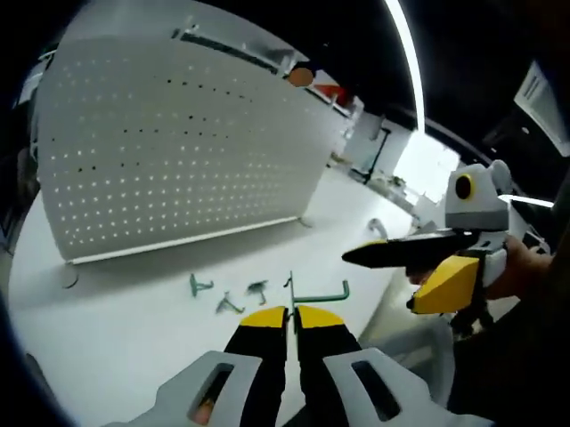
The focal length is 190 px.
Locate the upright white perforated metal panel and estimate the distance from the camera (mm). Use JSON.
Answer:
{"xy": [169, 151], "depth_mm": 245}

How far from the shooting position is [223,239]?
429mm

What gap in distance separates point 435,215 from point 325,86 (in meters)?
4.39

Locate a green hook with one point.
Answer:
[320, 299]

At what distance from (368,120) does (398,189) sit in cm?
263.1

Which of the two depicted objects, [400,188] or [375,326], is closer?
[375,326]

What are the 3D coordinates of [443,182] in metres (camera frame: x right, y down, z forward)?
(4.293, -0.963, 3.867)

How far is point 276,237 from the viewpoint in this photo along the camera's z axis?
51.7 centimetres

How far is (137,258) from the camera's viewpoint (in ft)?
0.90

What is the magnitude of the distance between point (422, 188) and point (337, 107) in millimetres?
3168

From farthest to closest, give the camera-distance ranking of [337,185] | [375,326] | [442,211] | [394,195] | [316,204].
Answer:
[442,211] → [394,195] → [337,185] → [316,204] → [375,326]

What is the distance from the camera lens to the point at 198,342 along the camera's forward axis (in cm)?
20.9

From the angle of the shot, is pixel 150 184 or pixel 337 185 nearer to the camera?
pixel 150 184

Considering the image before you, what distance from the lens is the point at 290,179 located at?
0.51 m

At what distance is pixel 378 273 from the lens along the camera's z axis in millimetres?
537

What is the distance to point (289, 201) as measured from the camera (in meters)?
0.57

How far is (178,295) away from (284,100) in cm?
42.0

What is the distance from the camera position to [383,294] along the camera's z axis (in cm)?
45.1

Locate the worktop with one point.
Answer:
(116, 347)

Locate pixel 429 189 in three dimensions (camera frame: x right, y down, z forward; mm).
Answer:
(3937, -793, 4135)
